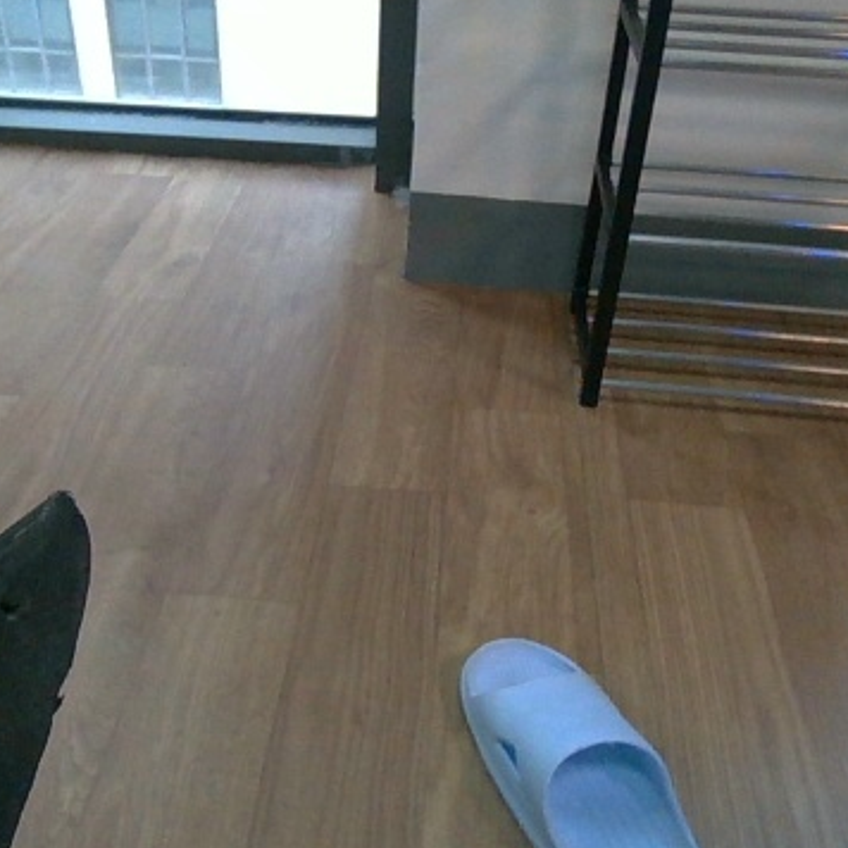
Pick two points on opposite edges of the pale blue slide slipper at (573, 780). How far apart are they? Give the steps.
True size ≈ 8.6 cm
Opposite edges: (515, 816), (641, 739)
Size in pixels = √((641 − 515)² + (816 − 739)²) = 148 px
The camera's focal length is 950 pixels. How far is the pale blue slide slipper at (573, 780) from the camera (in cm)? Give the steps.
Depth = focal length × true size ÷ size in pixels = 950 × 8.6 ÷ 148 = 55.2 cm
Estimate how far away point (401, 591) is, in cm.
72.3
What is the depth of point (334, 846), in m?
0.561
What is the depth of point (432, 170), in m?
1.104
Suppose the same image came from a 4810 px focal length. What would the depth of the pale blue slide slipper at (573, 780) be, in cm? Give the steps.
Depth = focal length × true size ÷ size in pixels = 4810 × 8.6 ÷ 148 = 279.5 cm
